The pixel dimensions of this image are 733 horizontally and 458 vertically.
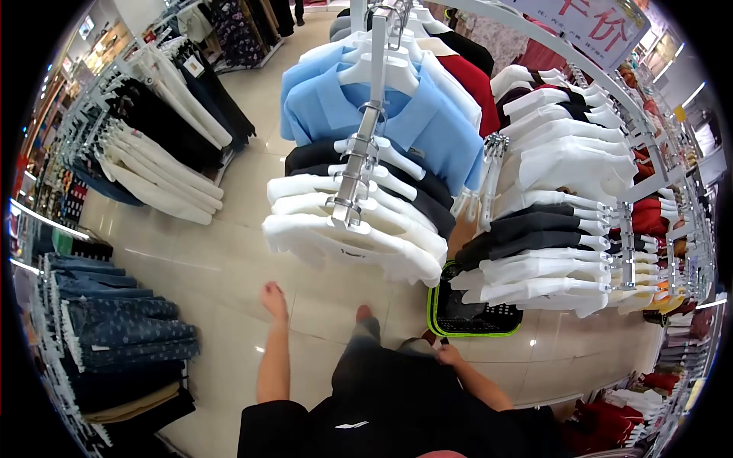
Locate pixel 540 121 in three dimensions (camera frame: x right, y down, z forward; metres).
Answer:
(0.449, -0.301, 0.468)

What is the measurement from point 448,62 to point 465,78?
0.165 ft

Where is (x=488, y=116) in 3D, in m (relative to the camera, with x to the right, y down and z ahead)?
(0.283, -0.287, 0.484)

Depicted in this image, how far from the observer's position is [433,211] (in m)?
0.479

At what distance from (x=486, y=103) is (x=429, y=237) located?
0.346 meters

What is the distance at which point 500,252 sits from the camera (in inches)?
21.92

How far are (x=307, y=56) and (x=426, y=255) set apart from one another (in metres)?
0.486

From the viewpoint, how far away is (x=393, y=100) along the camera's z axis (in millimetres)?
386

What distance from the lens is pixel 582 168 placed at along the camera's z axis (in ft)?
1.250

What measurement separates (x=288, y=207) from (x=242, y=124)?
61.21 inches

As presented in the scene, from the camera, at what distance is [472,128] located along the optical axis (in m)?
0.358

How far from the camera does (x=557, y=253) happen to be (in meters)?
0.440

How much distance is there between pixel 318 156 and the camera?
480mm

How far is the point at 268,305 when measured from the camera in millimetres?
586

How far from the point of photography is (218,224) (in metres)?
1.561

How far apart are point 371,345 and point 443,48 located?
0.821 meters

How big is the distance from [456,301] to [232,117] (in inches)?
79.66

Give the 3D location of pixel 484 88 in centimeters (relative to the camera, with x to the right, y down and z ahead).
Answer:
(24.3, -31.6, 40.7)
